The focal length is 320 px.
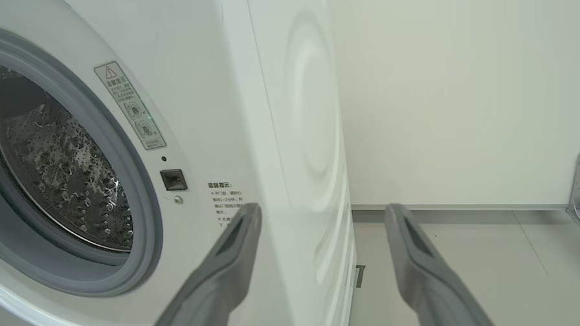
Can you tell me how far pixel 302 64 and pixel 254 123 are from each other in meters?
0.172

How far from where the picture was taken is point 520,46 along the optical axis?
67.3cm

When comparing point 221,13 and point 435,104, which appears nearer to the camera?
point 221,13

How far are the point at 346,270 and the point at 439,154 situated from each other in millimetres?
400

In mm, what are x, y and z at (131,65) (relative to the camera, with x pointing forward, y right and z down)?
(246, -115, -70)

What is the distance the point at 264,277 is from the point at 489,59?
0.700 m

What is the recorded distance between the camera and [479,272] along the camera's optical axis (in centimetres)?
68.9

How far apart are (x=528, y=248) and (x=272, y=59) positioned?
805 mm

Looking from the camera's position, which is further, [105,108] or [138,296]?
[138,296]

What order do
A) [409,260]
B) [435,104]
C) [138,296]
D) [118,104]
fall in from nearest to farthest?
[409,260] < [118,104] < [138,296] < [435,104]

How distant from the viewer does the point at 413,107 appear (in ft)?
2.540

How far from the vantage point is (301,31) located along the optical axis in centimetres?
39.4

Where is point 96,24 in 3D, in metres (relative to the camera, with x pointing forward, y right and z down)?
(0.244, -0.138, -0.097)

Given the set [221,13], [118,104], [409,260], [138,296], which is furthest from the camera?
[138,296]

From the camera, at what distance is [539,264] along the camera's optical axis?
0.676m

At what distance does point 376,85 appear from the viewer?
781mm

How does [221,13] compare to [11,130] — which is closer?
[221,13]

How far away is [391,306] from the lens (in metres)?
0.647

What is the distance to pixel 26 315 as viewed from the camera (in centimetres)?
43.7

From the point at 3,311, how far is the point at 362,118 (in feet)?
2.560

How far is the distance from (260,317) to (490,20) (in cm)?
73.6

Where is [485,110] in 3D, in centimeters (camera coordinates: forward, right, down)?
(73.3, 45.3, -12.5)

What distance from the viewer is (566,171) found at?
727 mm
